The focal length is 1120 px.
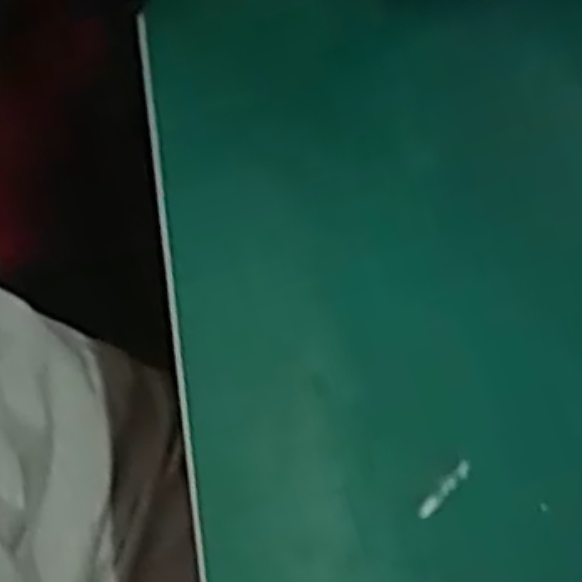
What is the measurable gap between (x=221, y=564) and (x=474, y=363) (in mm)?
100

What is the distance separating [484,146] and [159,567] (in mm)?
241

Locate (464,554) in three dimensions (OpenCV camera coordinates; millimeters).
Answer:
(48, 73, 308)

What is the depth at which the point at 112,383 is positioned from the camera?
50.5 cm

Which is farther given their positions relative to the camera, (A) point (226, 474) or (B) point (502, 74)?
(B) point (502, 74)

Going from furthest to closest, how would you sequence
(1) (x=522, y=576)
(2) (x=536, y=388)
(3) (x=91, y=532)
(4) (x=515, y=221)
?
(3) (x=91, y=532) → (4) (x=515, y=221) → (2) (x=536, y=388) → (1) (x=522, y=576)

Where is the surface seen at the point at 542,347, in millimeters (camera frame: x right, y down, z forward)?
(78, 17, 345)

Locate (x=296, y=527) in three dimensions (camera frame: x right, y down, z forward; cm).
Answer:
(0.2, 6.6, 31.0)

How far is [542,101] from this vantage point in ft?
1.308

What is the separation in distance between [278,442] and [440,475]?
0.156ft

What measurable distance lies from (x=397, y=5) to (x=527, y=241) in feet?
0.322

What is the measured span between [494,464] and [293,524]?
6.2 cm

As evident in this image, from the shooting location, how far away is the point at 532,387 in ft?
1.106

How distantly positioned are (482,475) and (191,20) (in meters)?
0.179

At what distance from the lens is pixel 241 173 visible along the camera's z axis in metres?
0.367

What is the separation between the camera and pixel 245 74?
38.0 centimetres

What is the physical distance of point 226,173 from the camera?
365mm

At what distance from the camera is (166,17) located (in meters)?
0.386

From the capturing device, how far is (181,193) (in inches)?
14.18

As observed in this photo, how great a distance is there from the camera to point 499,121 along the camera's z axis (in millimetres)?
394

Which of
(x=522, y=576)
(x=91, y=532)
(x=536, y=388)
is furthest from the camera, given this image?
(x=91, y=532)

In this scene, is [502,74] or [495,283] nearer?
[495,283]
